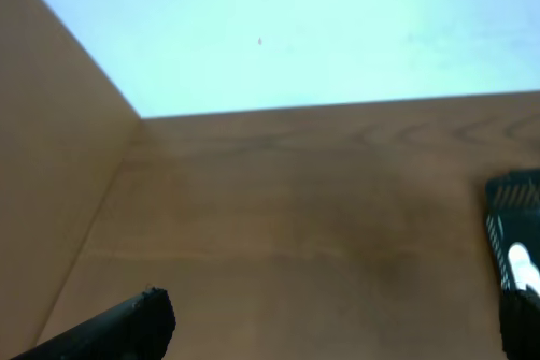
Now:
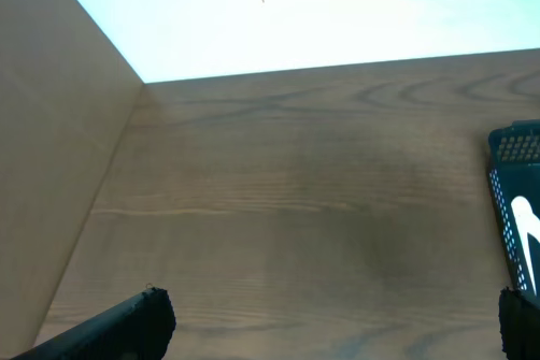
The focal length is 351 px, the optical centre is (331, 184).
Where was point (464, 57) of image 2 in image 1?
[459, 98]
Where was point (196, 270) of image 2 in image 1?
[186, 317]
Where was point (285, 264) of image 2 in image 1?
[278, 313]
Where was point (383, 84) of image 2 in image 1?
[379, 124]
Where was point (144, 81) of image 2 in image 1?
[141, 116]
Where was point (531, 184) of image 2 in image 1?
[529, 231]
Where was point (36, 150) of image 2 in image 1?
[26, 193]
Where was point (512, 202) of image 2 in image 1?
[509, 250]
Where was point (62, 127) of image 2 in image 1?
[55, 167]
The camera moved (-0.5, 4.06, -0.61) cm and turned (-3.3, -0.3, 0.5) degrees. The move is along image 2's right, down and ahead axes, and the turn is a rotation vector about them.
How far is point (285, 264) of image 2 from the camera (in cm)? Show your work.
Match in image 1: (278, 313)
Lens distortion: small
Without the rotation = (278, 313) rotated by (3.3, 0.3, -0.5) degrees = (282, 291)
Parallax in y = 291 − 264 = 27 px
Pixels from centre = 291 − 184 = 107 px
Depth = (focal length × move down − pixels from centre × move ahead) ÷ parallax = (351 × 4.06 − 107 × (-0.61)) ÷ 27 = (1425.06 − (-65.27)) ÷ 27 = 1490.33 ÷ 27 = 55.2 cm
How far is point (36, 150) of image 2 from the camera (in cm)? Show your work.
Match in image 1: (26, 193)
Lens distortion: small
Without the rotation = (26, 193) rotated by (3.3, 0.3, -0.5) degrees = (29, 175)
Parallax in y = 175 − 150 = 25 px
Pixels from centre = 175 − 184 = -9 px
Depth = (focal length × move down − pixels from centre × move ahead) ÷ parallax = (351 × 4.06 − (-9) × (-0.61)) ÷ 25 = (1425.06 − 5.49) ÷ 25 = 1419.57 ÷ 25 = 56.8 cm
